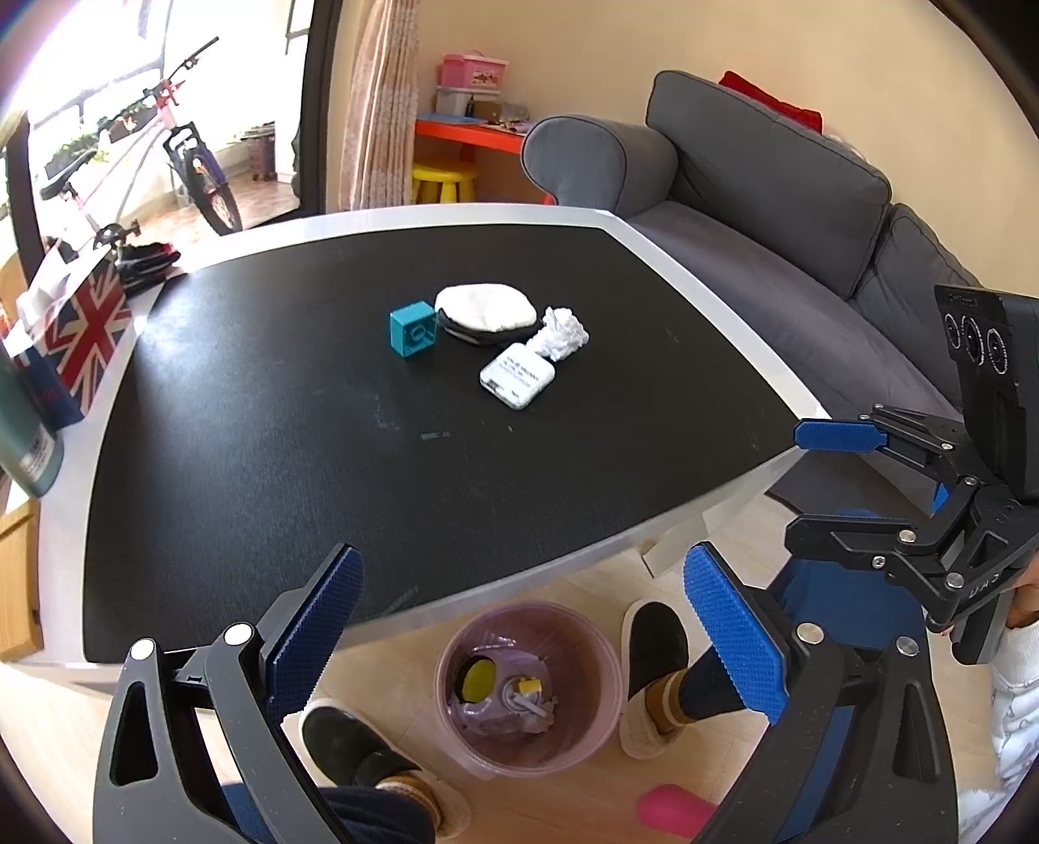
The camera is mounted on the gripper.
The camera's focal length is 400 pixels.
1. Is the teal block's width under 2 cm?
no
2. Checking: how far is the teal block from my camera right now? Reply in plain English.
28.3 cm, roughly.
